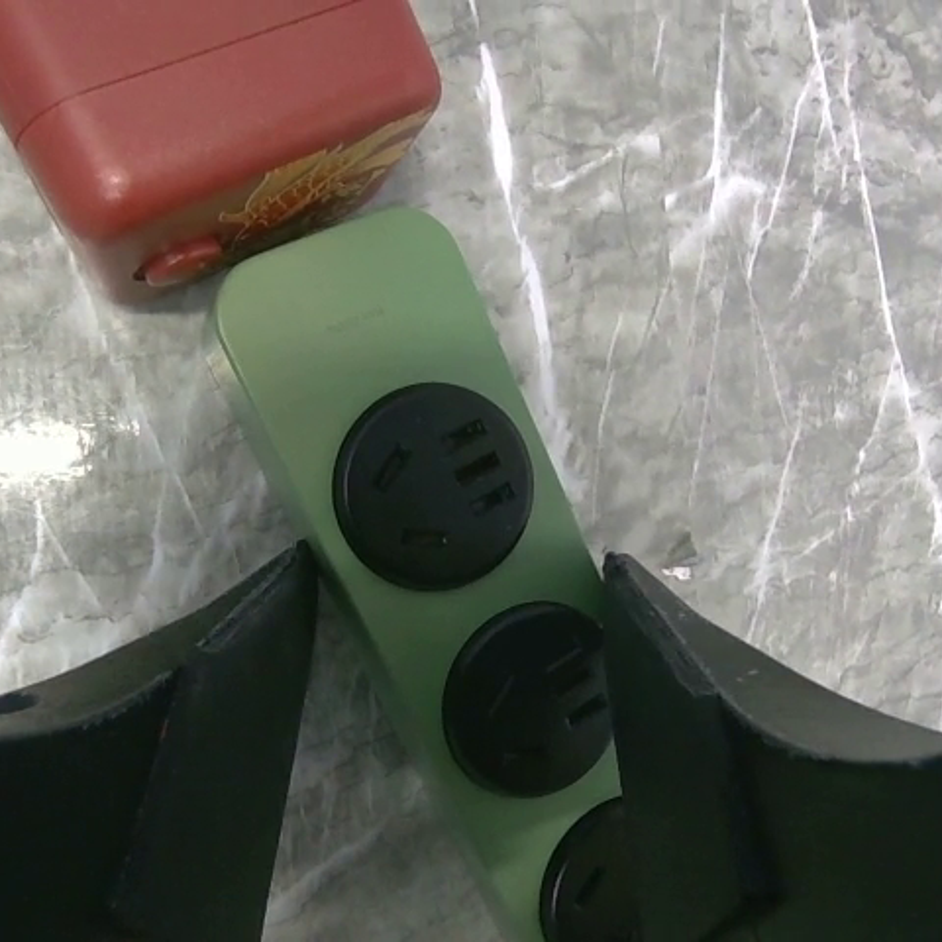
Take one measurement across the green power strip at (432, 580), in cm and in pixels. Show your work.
Real span ≈ 4.3 cm
Edges: (354, 620), (570, 512)
Span in pixels = √((570 − 354)² + (620 − 512)²) = 241 px
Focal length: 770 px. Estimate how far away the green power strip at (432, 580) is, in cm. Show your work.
Distance from the camera = focal length × real span ÷ span in pixels = 770 × 4.3 ÷ 241 = 13.7 cm
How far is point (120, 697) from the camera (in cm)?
7.6
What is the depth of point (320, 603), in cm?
15.8
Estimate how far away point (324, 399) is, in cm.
12.5
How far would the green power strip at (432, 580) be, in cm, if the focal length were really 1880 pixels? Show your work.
Distance from the camera = focal length × real span ÷ span in pixels = 1880 × 4.3 ÷ 241 = 33.5 cm
